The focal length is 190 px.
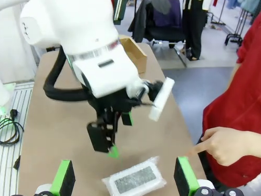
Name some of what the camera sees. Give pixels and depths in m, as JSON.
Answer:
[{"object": "wrapped clock", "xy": [133, 181], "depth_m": 0.476}]

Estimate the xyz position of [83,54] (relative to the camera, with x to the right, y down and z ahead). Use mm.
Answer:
(-64, -60, 252)

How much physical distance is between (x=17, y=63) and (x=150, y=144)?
1.843 meters

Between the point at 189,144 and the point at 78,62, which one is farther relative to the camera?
the point at 189,144

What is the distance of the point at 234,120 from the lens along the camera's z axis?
1.877ft

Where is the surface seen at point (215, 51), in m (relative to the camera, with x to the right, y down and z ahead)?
(1.371, -0.760, 2.841)

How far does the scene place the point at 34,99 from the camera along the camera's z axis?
28.80 inches

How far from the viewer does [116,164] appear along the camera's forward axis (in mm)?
566

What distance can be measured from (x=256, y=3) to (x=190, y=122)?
2.109 meters

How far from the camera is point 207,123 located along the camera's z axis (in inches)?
28.60

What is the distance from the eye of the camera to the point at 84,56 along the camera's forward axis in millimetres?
254

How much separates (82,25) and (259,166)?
0.678 m

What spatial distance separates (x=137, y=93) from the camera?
0.902 ft

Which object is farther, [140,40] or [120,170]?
[140,40]

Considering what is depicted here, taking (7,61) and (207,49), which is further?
(207,49)

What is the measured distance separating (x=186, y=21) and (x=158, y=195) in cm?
234.8

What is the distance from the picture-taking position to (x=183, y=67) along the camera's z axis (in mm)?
2452

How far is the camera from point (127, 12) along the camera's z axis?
3346mm
